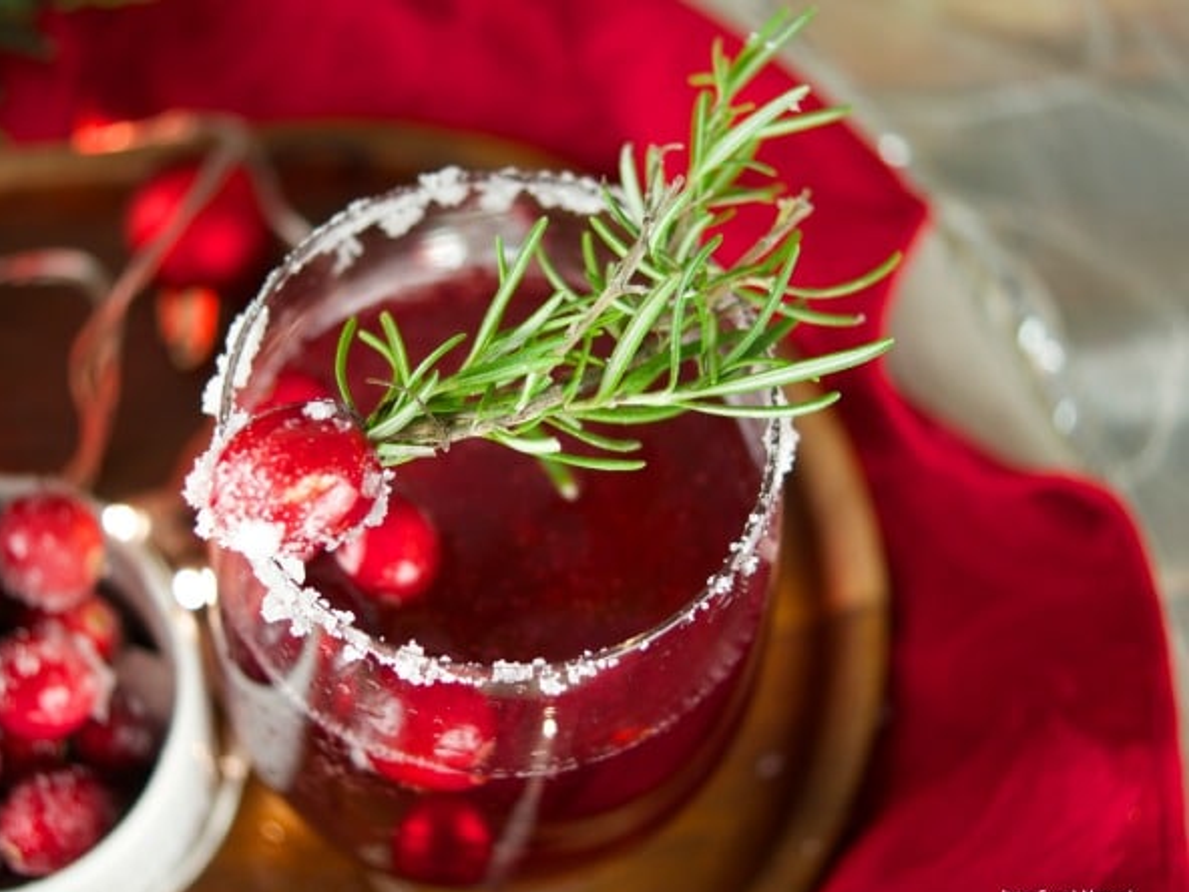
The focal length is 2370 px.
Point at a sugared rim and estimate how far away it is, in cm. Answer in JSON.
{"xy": [312, 601], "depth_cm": 29.5}
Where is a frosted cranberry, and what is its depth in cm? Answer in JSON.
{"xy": [296, 477], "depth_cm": 28.6}
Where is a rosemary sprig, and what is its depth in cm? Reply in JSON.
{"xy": [633, 304], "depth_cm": 30.6}
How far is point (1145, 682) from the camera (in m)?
0.369
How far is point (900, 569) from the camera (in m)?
0.406
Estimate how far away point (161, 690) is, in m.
0.359
